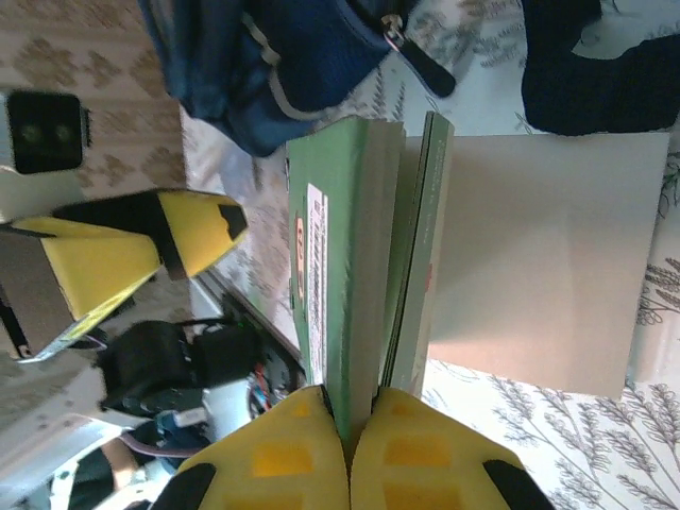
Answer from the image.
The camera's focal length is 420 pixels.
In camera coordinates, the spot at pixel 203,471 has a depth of 6.1 centimeters.
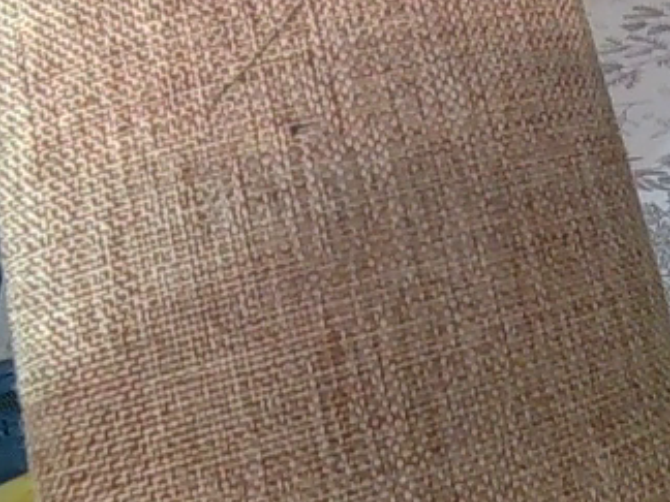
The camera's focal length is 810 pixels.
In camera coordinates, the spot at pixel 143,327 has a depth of 6.9 centimeters.
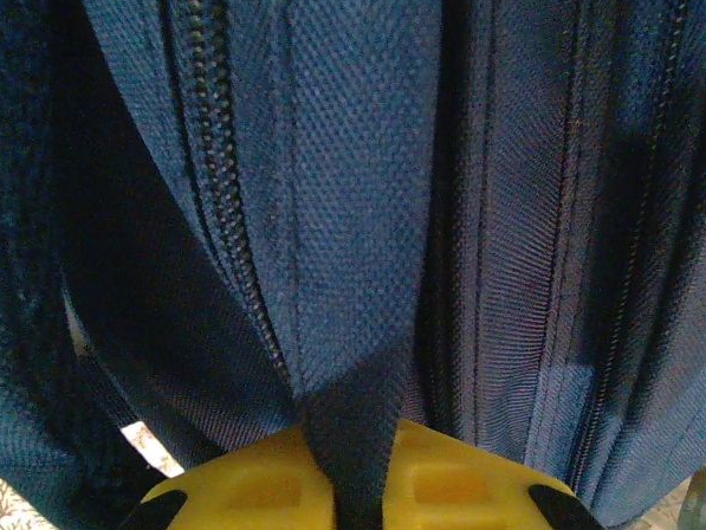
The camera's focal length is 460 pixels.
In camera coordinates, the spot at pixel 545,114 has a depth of 7.9 centimeters.
